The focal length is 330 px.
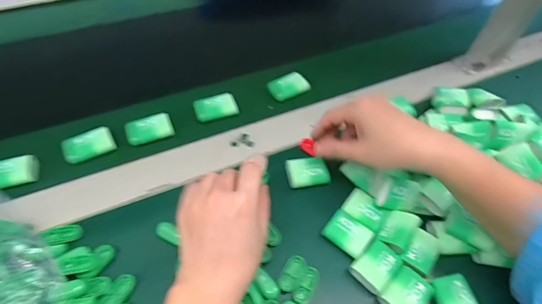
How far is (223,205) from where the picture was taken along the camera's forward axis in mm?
259

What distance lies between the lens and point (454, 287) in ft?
1.00

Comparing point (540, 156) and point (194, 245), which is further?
point (540, 156)

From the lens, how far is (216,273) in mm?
249

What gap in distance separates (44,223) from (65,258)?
0.176 feet

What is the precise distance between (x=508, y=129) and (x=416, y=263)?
0.673 feet

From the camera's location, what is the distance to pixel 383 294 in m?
0.30

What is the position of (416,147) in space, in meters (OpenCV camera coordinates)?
(0.129, -0.004, 0.287)

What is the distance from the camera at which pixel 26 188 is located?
0.35 meters

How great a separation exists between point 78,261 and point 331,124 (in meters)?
0.28

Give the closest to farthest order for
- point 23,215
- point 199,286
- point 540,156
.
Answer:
point 199,286 < point 23,215 < point 540,156

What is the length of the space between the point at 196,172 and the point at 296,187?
0.390 feet

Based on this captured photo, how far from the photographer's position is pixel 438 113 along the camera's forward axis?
0.41 metres

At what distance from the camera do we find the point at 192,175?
1.265ft

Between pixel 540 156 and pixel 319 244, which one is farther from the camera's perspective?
pixel 540 156

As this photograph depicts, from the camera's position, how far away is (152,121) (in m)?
0.41

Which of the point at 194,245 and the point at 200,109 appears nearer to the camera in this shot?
the point at 194,245

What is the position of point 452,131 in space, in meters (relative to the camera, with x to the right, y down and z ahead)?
(0.212, -0.024, 0.380)

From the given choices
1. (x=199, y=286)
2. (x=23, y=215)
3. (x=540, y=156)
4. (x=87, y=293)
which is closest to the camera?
(x=199, y=286)

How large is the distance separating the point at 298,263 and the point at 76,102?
0.56 meters

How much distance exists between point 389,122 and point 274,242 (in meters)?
0.16

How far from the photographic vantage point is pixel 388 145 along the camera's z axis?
298mm

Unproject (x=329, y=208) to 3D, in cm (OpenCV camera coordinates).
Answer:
(6.5, 6.2, 36.1)
